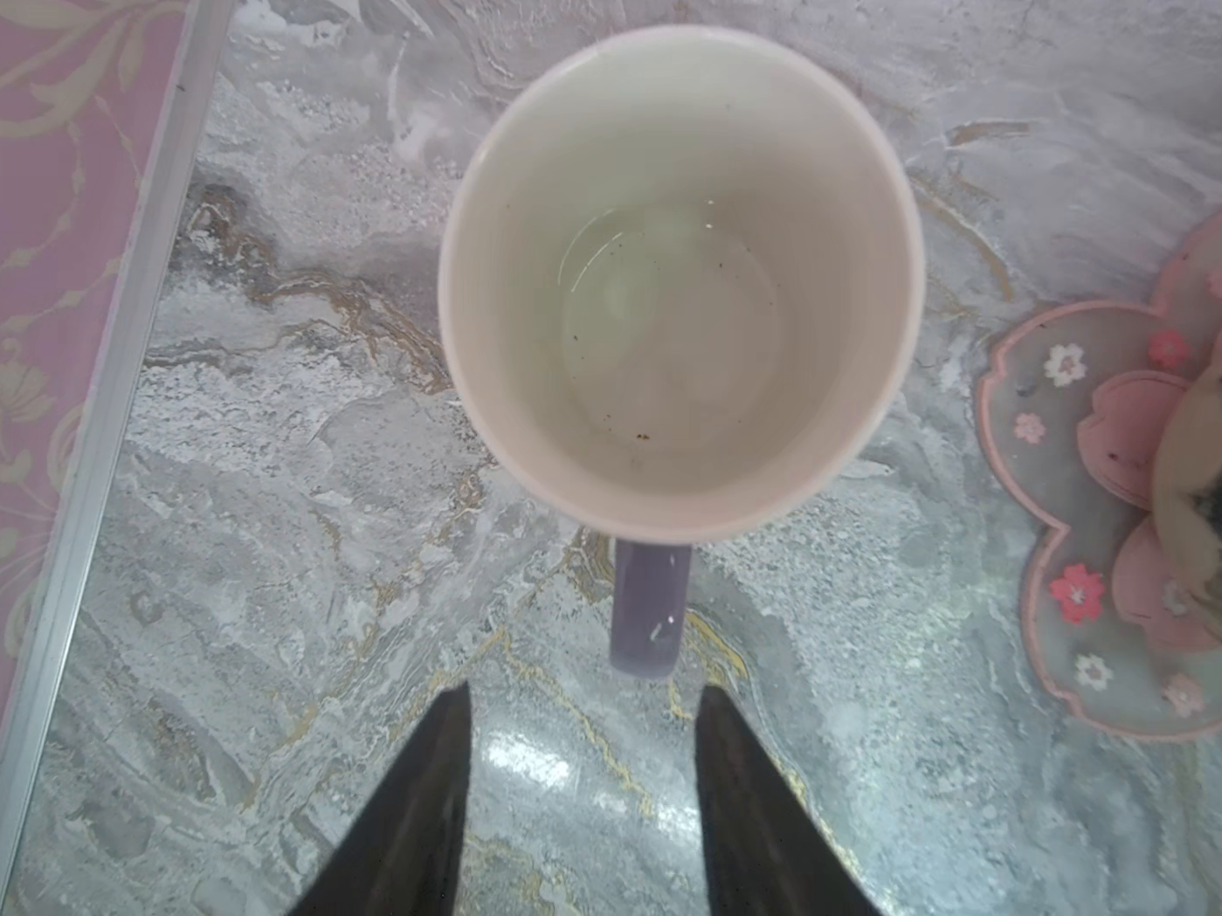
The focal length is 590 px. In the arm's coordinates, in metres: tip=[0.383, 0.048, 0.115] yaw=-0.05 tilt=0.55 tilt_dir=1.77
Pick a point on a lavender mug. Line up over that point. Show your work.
Lavender mug: at (685, 270)
Going straight down, the gripper lands at: (597, 651)
Error right in the image: about 0.021 m
Error up in the image: about 0.092 m
Image right, in the arm's axes = (cos(yaw), sin(yaw)) = (cos(-0.05), sin(-0.05)) = (0.999, -0.050)
Image up, in the arm's axes = (-sin(yaw), cos(yaw)) = (0.050, 0.999)
Move = error right * image right + error up * image up = 0.021 * (0.999, -0.050) + 0.092 * (0.050, 0.999) = (0.026, 0.091) m
Target = tip + move = (0.383, 0.048) + (0.026, 0.091) = (0.409, 0.139) m
Length of the move = sqrt(0.026^2 + 0.091^2) = 0.095 m
Lined up before moving (within 0.02 m)? 0.095 >= 0.02, so no
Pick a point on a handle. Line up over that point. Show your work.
Handle: at (650, 568)
Going straight down, the gripper lands at: (597, 651)
Error right in the image: about 0.011 m
Error up in the image: about 0.019 m
Image right, in the arm's axes = (cos(yaw), sin(yaw)) = (cos(-0.05), sin(-0.05)) = (0.999, -0.050)
Image up, in the arm's axes = (-sin(yaw), cos(yaw)) = (0.050, 0.999)
Move = error right * image right + error up * image up = 0.011 * (0.999, -0.050) + 0.019 * (0.050, 0.999) = (0.012, 0.018) m
Target = tip + move = (0.383, 0.048) + (0.012, 0.018) = (0.395, 0.066) m
Length of the move = sqrt(0.012^2 + 0.018^2) = 0.022 m
Lined up before moving (within 0.02 m)? 0.022 >= 0.02, so no
